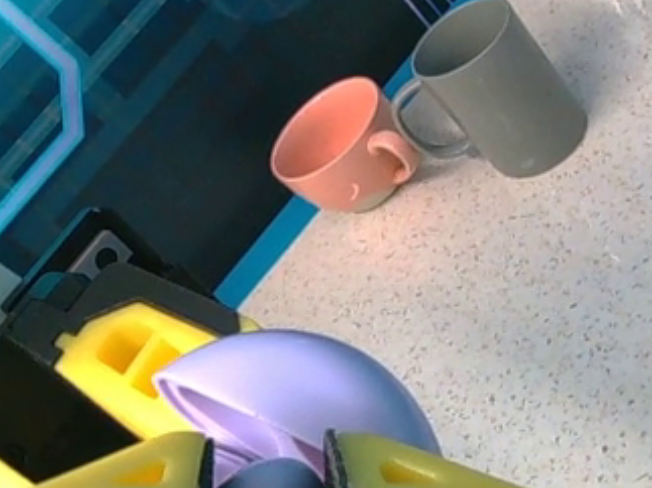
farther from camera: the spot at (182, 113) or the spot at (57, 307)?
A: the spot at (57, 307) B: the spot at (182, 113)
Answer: B
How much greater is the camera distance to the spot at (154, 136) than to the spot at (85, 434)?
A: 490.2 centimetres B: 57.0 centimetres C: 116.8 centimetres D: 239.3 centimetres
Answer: B
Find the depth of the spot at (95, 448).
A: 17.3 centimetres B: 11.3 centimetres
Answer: A
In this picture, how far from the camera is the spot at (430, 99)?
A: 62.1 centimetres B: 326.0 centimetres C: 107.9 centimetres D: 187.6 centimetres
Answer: A
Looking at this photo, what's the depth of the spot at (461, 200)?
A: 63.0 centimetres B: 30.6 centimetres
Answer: A
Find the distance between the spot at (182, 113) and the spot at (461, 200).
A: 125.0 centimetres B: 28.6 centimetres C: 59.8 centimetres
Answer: B
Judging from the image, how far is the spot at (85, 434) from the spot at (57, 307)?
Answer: 3.1 centimetres
